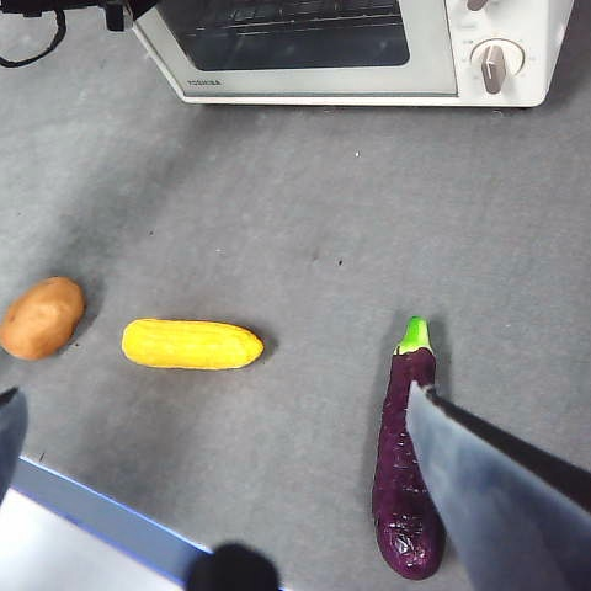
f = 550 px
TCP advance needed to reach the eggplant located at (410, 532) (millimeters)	147
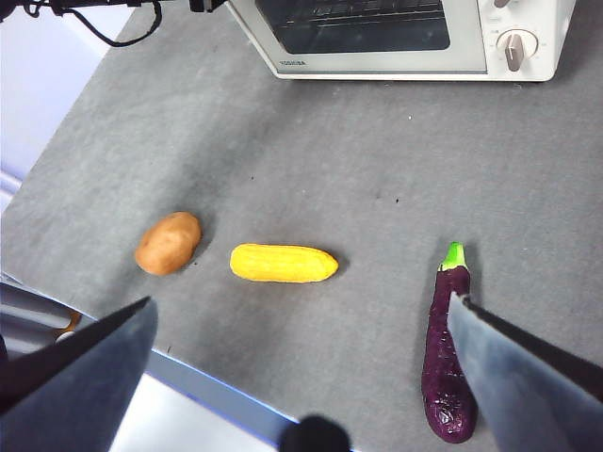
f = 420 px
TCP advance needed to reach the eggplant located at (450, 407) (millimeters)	147
